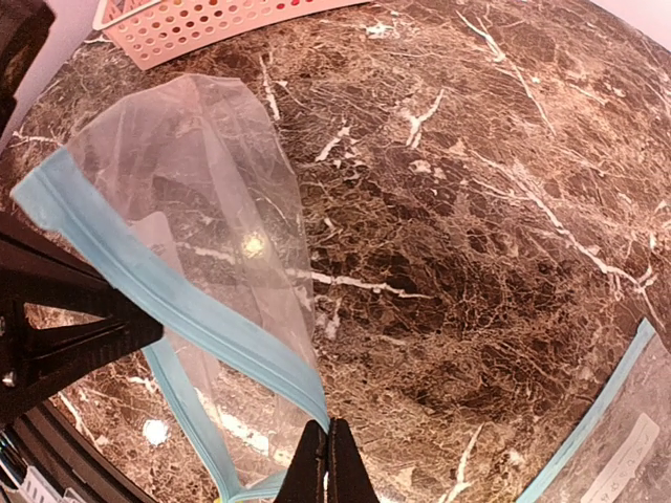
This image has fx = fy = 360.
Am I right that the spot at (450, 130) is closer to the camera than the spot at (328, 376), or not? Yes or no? no
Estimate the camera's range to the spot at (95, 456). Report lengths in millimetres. 225 millimetres
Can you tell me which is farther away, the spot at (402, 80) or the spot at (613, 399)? the spot at (402, 80)
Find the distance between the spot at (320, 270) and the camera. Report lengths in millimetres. 248 millimetres
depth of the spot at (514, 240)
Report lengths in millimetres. 239 millimetres
